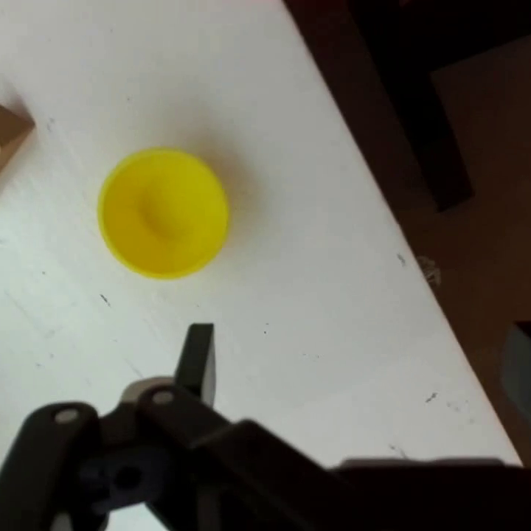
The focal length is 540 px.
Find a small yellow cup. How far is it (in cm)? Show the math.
Position in the image: (164, 201)
Edge pixels: (98, 213), (228, 213)
Span in pixels = 228 - 98 = 130 px
Real span ≈ 5.9 cm
Depth = focal length · real span / span in pixels = 540 · 5.9 / 130 = 24.5 cm
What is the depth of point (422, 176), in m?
1.01
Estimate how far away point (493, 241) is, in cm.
105.3
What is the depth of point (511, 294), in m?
1.08
